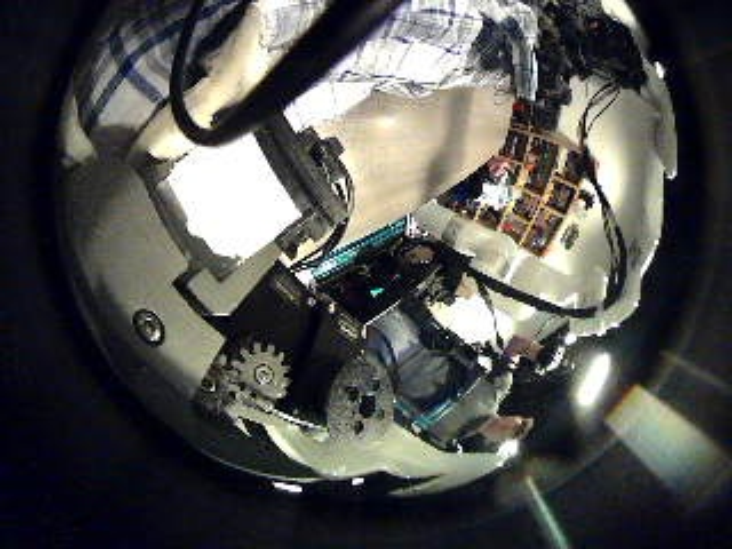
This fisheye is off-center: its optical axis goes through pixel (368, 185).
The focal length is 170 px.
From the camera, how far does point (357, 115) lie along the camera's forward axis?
0.693ft

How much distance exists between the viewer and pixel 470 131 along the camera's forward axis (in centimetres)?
41.4

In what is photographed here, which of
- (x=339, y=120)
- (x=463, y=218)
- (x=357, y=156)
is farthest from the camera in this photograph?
(x=463, y=218)

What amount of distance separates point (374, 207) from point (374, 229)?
53 millimetres

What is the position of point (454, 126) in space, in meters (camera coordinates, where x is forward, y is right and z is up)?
(0.358, 0.193, 0.132)

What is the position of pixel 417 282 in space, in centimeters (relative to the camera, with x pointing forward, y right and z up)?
(43.0, 13.4, -26.9)

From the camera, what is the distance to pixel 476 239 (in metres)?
0.39

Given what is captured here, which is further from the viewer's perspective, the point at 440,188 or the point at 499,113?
the point at 499,113

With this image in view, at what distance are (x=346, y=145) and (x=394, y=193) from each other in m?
0.14

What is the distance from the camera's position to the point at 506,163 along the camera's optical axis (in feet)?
4.70

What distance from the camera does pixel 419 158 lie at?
0.32 m

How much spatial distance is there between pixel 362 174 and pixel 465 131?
32.0 cm

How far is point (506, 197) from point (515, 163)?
68.5cm

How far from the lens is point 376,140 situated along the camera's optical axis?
9.62 inches

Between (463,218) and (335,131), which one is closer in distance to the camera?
(335,131)

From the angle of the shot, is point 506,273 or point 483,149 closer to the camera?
point 506,273

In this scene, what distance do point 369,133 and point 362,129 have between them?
1.3 cm

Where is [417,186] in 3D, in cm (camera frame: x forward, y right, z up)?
(35.3, 10.1, -0.3)

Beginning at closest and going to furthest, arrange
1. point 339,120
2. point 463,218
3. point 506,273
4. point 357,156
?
1. point 339,120
2. point 357,156
3. point 506,273
4. point 463,218

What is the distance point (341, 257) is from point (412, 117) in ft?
1.20

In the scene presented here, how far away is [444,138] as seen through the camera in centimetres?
34.9

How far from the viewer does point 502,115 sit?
55.9 cm

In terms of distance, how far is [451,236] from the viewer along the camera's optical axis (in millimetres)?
433
